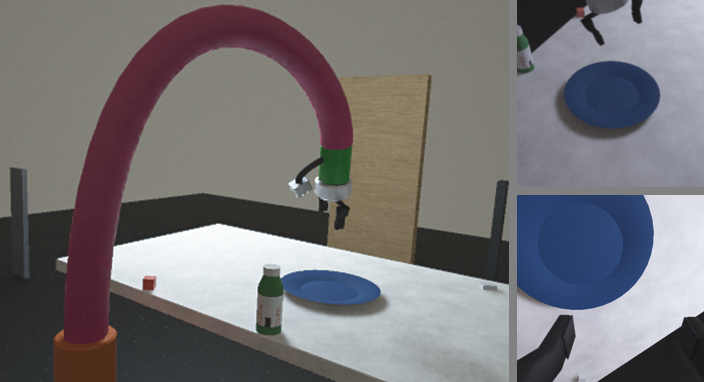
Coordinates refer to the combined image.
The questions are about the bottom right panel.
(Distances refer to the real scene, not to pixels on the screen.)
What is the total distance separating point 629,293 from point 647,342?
8.06 inches

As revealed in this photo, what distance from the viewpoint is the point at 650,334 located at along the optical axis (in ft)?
1.332

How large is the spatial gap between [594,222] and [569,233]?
37 mm

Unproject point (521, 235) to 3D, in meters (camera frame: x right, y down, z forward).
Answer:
(-0.110, -0.066, 0.188)

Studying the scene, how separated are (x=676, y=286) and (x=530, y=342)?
0.333 m

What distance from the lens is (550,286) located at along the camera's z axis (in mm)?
238

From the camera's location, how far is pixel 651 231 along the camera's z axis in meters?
0.222

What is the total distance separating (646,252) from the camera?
241 mm

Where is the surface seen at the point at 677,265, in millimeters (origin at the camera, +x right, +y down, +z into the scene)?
(135, -45, 293)

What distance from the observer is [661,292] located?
323mm

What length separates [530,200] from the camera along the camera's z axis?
0.170 meters

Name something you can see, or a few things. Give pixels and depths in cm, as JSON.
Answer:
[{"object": "plate", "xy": [573, 239], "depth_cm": 21.2}, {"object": "block", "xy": [581, 379], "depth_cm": 42.3}]

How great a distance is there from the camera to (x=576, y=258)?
0.229 m

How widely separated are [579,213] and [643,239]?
99 mm

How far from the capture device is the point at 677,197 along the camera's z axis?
21.9 cm
